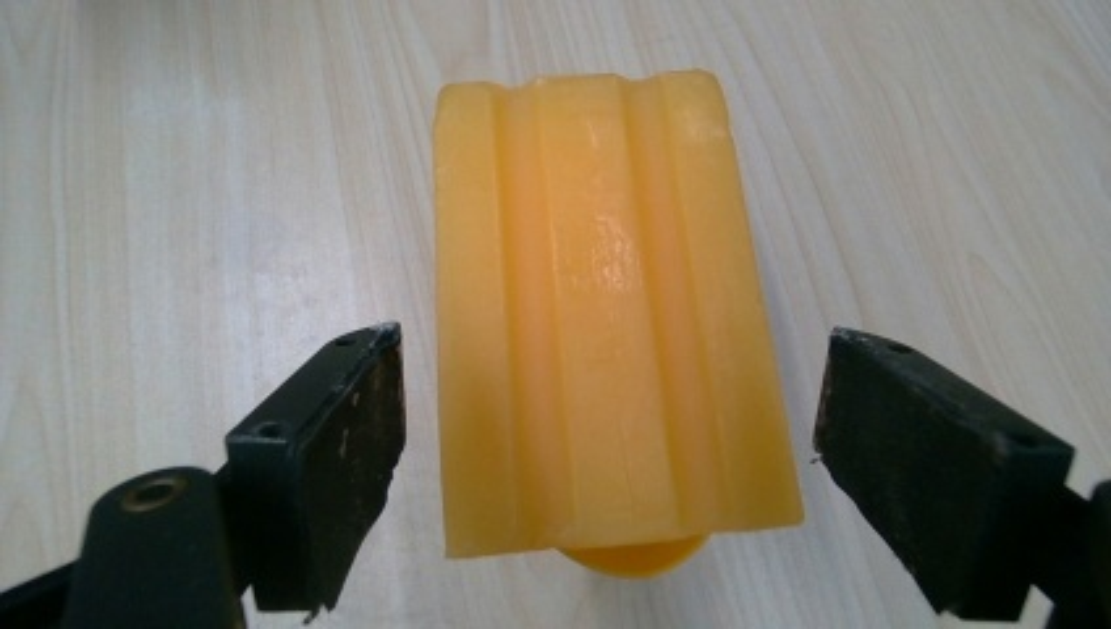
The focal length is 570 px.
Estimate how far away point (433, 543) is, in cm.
18.9
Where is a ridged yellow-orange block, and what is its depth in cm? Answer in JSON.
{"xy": [614, 446], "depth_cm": 11.5}
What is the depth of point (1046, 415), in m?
0.206
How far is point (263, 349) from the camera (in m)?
0.207
